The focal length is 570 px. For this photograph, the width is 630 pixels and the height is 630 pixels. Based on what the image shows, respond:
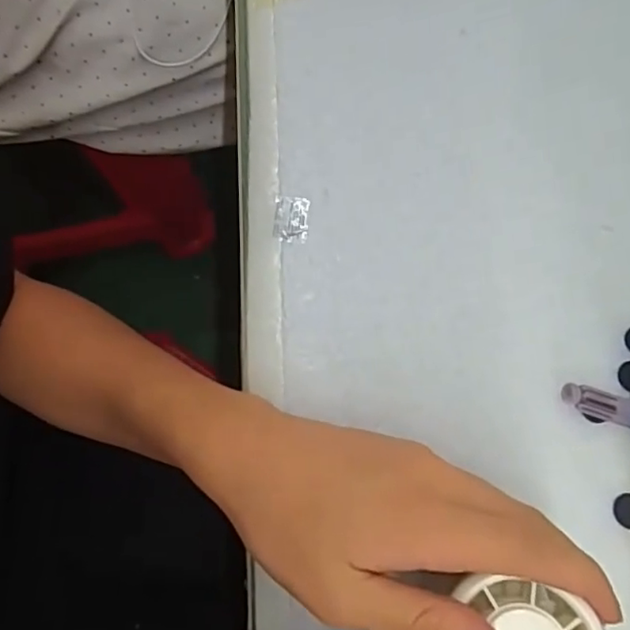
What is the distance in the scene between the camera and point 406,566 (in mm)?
213

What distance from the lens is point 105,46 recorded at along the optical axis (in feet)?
1.488

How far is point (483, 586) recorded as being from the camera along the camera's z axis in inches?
8.78

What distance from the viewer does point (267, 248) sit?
0.292 meters

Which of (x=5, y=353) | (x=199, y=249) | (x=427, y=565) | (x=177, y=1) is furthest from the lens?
(x=199, y=249)

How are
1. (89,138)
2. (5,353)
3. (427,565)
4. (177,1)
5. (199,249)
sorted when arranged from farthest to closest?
1. (199,249)
2. (89,138)
3. (177,1)
4. (5,353)
5. (427,565)

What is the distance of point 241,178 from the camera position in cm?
30.1

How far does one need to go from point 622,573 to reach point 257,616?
6.53 inches

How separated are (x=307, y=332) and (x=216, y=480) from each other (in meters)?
0.083

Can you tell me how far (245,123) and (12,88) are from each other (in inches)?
11.80

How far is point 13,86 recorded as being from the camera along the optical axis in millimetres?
477

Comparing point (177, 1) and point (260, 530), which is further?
point (177, 1)

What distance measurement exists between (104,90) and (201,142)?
0.122 meters

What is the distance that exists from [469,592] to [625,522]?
10.9 cm

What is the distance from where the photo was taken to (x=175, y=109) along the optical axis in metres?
0.527

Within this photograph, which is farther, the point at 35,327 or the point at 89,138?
the point at 89,138

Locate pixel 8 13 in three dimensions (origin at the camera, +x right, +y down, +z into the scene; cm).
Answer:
(-25.1, -24.6, 43.0)

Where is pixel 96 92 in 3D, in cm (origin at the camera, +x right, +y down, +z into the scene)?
(-19.5, -19.9, 48.1)

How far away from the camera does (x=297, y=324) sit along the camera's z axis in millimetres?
288

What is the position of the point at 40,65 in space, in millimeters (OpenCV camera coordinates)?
(-239, -217, 464)

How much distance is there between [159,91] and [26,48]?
114 millimetres

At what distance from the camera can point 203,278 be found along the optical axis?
107.1 centimetres

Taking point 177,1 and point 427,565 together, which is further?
point 177,1
